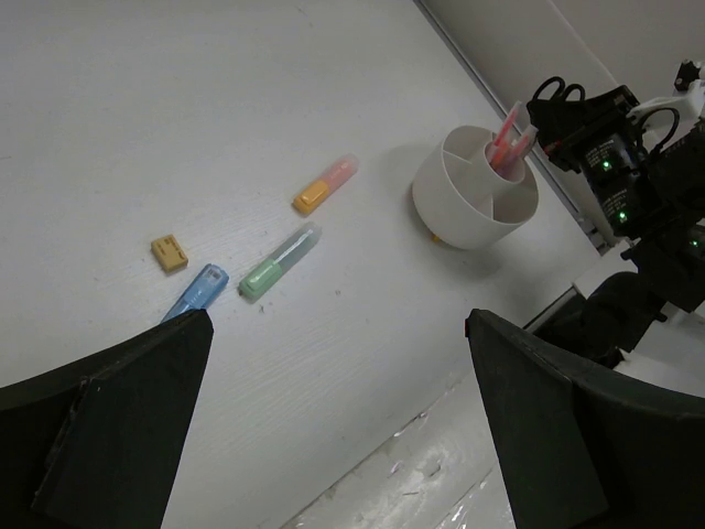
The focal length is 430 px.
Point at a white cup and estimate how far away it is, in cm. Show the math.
Location: (470, 206)
Endpoints: (433, 152), (512, 230)
Span in pixels = √((512 − 433)² + (230 − 152)²) = 111 px
Real span ≈ 13.4 cm
Depth = focal length × real span / span in pixels = 430 × 13.4 / 111 = 51.9 cm
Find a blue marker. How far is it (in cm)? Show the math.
Location: (209, 283)
Endpoints: (185, 290), (206, 307)
Span in pixels = √((206 − 185)² + (307 − 290)²) = 27 px
Real span ≈ 2.6 cm
Depth = focal length × real span / span in pixels = 430 × 2.6 / 27 = 41.4 cm
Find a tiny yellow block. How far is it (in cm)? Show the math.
Location: (167, 250)
Endpoints: (160, 238), (178, 269)
Span in pixels = √((178 − 160)² + (269 − 238)²) = 36 px
Real span ≈ 3.6 cm
Depth = focal length × real span / span in pixels = 430 × 3.6 / 36 = 43.0 cm
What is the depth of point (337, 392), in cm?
44.1
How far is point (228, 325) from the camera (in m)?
0.424
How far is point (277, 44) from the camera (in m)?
0.605
